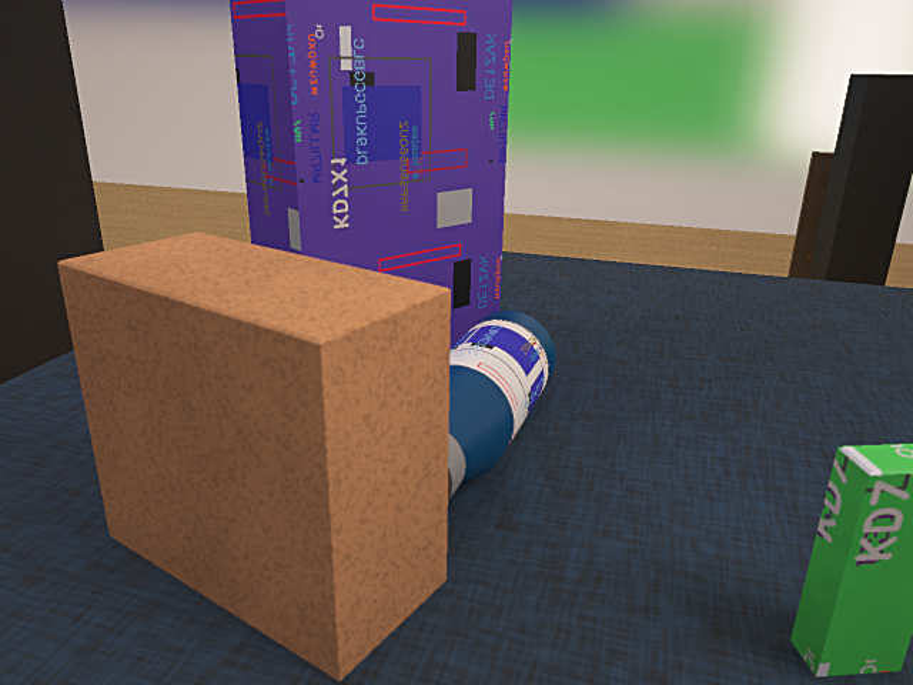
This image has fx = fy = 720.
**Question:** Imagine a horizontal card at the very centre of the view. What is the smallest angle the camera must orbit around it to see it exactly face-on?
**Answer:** Roughly 68 degrees

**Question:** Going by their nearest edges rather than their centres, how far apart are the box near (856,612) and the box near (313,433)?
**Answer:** Roughly 104 mm

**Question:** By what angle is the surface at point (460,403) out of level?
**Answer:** Roughly 31 degrees

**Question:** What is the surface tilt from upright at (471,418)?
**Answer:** Roughly 41 degrees

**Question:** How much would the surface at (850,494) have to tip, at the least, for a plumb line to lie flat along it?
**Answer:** Roughly 0 degrees

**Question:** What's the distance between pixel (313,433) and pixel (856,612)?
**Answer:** Roughly 151 mm

